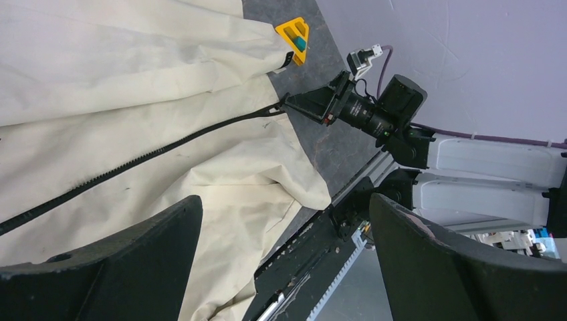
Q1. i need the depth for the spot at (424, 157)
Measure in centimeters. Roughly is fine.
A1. Around 50 centimeters.

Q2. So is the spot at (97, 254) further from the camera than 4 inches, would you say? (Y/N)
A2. N.

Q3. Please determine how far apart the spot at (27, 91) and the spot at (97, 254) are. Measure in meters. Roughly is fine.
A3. Around 0.26 meters.

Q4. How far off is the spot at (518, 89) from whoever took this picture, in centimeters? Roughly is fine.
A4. Around 65 centimeters.

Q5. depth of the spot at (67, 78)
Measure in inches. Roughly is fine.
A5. Around 11 inches.

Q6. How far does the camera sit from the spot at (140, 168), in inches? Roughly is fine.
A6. Around 13 inches.

